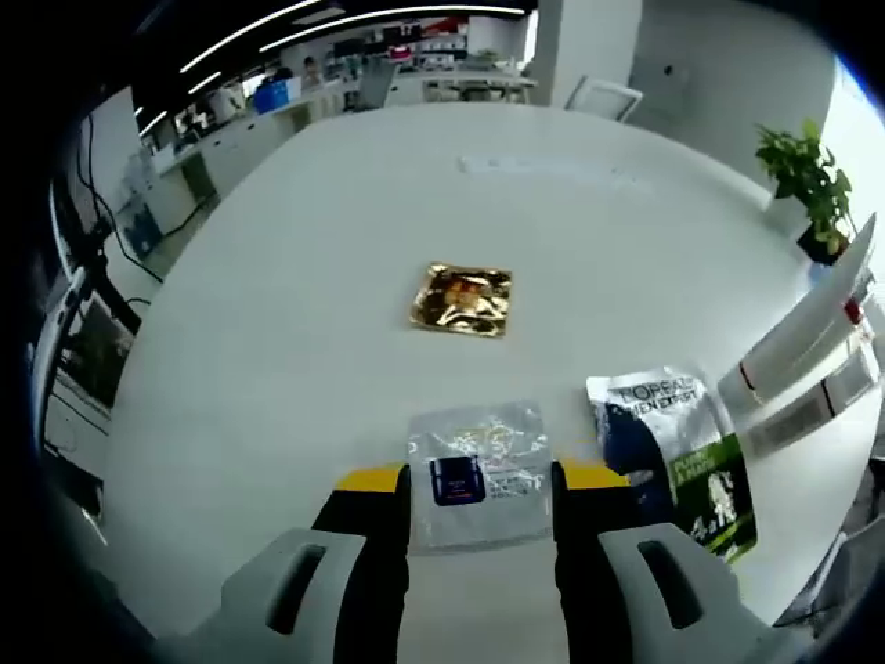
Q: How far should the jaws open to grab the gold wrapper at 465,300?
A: 0.064 meters
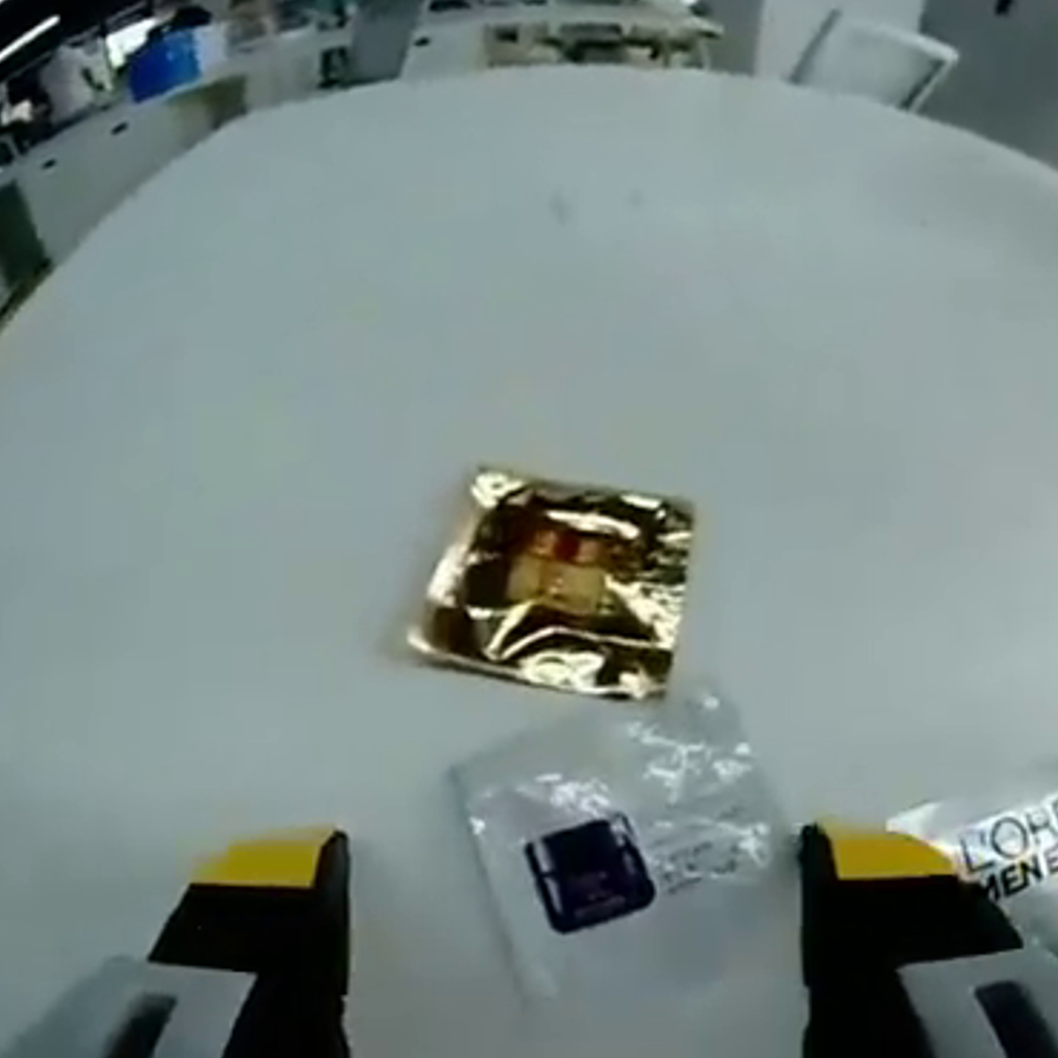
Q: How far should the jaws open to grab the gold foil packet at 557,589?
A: 0.064 meters
